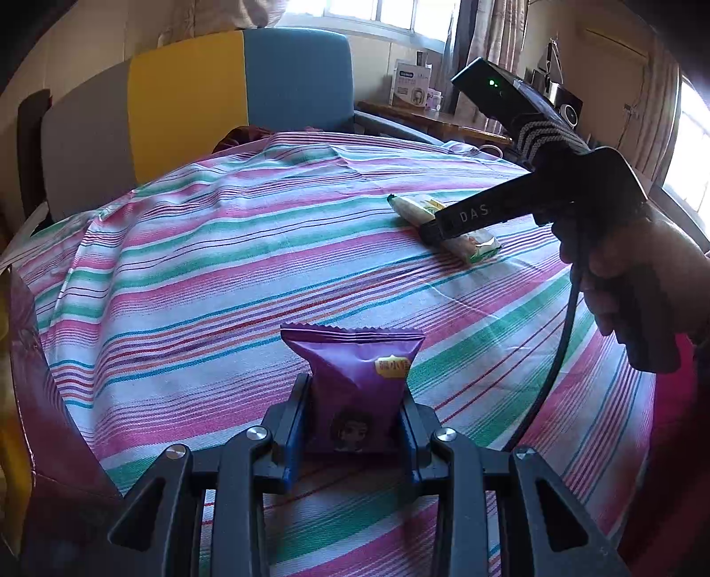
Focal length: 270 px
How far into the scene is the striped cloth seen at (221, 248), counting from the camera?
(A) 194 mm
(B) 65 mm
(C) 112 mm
A
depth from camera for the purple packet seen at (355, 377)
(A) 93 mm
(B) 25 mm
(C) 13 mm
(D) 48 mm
A
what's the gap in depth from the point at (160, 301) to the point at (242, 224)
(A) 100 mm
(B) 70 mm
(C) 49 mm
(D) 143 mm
B
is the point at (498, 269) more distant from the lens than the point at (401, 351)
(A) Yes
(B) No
A
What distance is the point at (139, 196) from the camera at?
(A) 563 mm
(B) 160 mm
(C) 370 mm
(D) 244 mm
D
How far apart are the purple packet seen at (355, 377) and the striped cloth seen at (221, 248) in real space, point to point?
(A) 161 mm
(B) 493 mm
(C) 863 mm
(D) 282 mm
A
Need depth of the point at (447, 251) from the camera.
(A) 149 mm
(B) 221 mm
B
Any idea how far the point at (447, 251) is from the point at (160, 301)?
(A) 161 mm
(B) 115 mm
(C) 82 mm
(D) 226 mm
D
